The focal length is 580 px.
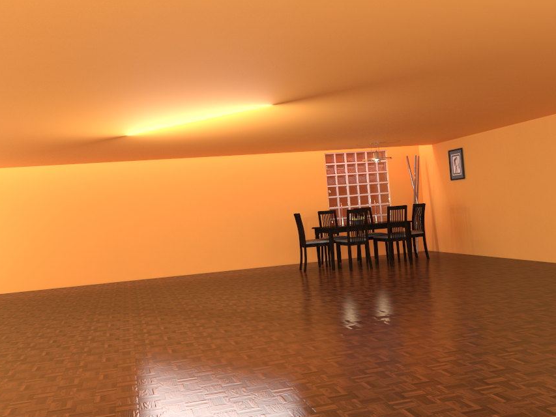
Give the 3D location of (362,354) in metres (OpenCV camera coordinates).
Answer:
(0.48, 0.85, 3.37)

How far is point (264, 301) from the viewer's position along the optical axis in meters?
5.60

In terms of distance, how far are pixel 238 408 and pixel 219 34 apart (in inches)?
67.6

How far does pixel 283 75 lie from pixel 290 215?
18.3 ft

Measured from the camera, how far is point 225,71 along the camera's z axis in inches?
134

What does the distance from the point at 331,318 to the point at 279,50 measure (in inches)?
89.1

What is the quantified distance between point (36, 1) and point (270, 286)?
16.1ft

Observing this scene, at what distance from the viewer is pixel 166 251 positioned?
859 centimetres

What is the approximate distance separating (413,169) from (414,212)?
1292 millimetres

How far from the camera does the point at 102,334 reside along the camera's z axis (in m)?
4.54

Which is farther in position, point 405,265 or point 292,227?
point 292,227

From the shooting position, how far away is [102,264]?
835 cm

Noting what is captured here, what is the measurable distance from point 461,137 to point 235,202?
3.48 metres

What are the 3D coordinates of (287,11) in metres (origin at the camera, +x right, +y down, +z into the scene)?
(0.04, -0.84, 2.45)

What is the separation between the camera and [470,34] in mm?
3052

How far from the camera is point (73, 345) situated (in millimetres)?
4206

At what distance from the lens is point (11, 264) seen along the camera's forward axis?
804cm

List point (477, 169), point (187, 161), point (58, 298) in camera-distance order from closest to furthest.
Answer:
point (58, 298), point (477, 169), point (187, 161)

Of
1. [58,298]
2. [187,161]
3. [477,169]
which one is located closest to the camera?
[58,298]

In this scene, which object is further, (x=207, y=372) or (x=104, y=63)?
(x=207, y=372)

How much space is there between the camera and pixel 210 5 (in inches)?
90.5

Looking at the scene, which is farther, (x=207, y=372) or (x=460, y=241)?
(x=460, y=241)

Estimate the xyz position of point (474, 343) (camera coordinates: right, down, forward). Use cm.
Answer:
(116, 79, 346)
